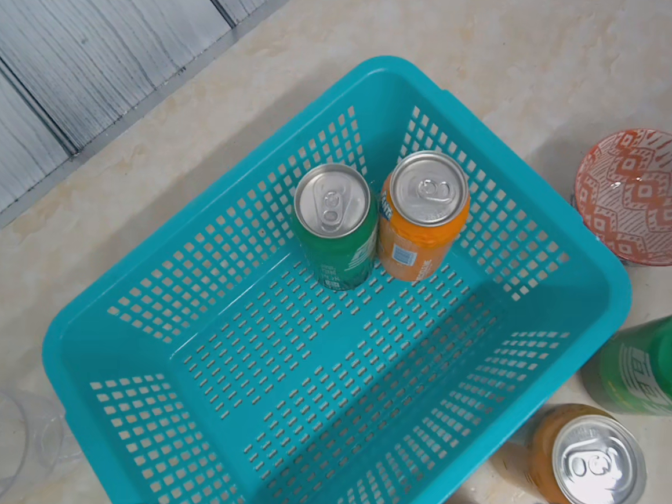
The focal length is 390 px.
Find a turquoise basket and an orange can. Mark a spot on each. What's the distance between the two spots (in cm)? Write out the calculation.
Turquoise basket: at (277, 406), depth ≈ 35.2 cm
Orange can: at (424, 196), depth ≈ 26.3 cm
Offset across the image ≈ 19.3 cm
Depth offset = 35.2 - 26.3 = 8.9 cm
Total distance = √(offset across the image² + depth offset²) = √(19.3² + 8.9²) = 21.3 cm
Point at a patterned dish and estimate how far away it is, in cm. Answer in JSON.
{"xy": [648, 194], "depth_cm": 35.4}
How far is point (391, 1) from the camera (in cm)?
44.1
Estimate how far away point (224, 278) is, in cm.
35.1
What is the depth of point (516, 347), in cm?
30.8
